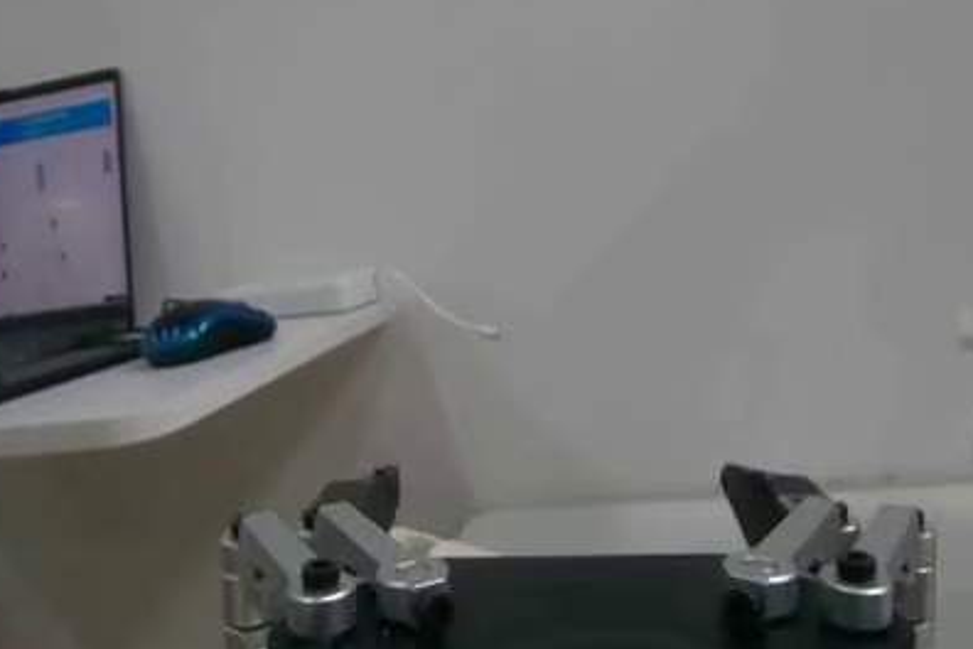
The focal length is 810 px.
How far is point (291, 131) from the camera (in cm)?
72.6
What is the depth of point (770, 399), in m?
0.672
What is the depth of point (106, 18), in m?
0.750
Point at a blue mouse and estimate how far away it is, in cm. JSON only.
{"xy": [200, 328], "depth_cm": 52.4}
